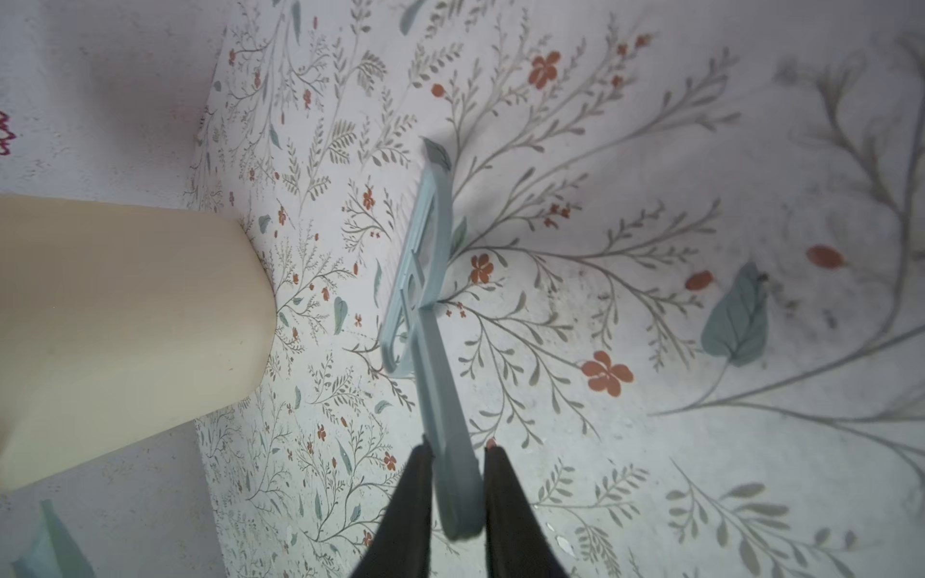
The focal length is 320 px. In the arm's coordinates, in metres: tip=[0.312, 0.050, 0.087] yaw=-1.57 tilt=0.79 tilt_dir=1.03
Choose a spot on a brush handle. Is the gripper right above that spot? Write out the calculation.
Brush handle: pixel (457, 478)
Where the gripper would land: (560, 385)
Offset right in the picture ≈ 0.010 m, ignoring height (the point only appears left of the landing spot because of the viewpoint)
Offset up in the picture ≈ 0.006 m, ignoring height (the point only appears below the landing spot because of the viewpoint)
Picture right, in the arm's axes = (cos(yaw), sin(yaw)) = (cos(-1.57), sin(-1.57)) = (0.001, -1.000)
Picture up, in the arm's axes = (-sin(yaw), cos(yaw)) = (1.000, 0.001)
Move = offset right × picture right + offset up × picture up = 0.010 × (0.001, -1.000) + 0.006 × (1.000, 0.001) = (0.006, -0.010) m
Goal = tip + move = (0.312, 0.050) + (0.006, -0.010) = (0.318, 0.040) m
Length of the move = √(0.006² + (-0.010)²) = 0.012 m
Lined up (within 0.02 m)? 0.012 < 0.02, so yes
